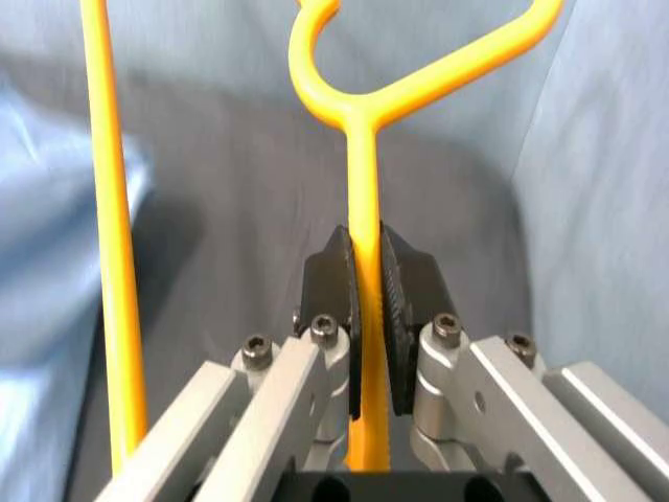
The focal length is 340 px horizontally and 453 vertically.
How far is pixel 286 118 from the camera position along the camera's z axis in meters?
0.328

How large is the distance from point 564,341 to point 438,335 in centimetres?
14.0

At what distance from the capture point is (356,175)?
0.132m

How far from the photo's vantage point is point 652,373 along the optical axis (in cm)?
12.7

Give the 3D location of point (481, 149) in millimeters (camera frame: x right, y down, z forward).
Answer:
(141, -73, 319)

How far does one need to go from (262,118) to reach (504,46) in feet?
0.773

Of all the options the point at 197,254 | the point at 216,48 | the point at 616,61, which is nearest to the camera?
the point at 616,61

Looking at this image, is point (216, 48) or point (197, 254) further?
point (216, 48)

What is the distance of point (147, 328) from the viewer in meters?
0.219

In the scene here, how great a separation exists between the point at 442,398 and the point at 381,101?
9.1 centimetres

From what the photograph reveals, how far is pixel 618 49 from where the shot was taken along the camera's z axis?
0.177m

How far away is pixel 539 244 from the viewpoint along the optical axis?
0.228 metres

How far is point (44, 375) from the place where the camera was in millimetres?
195

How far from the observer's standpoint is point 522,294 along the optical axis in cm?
24.3

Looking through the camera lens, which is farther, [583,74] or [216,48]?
[216,48]

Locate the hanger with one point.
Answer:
(362, 188)

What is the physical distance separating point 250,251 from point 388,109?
0.476 ft

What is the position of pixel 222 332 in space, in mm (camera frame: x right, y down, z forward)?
(-70, 38, 218)
